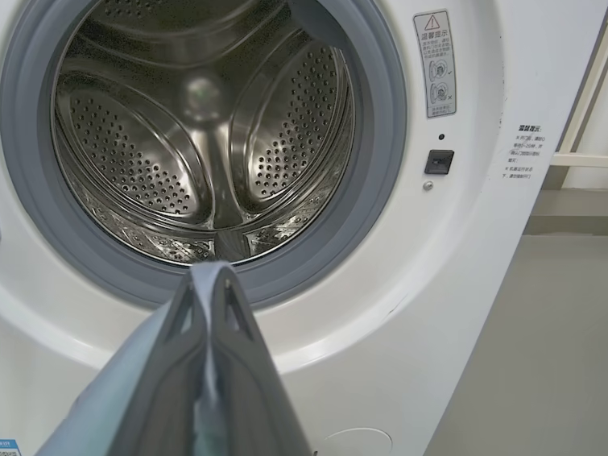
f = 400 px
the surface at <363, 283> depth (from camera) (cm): 41.4
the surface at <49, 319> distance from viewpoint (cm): 34.1
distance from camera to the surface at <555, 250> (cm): 125.6
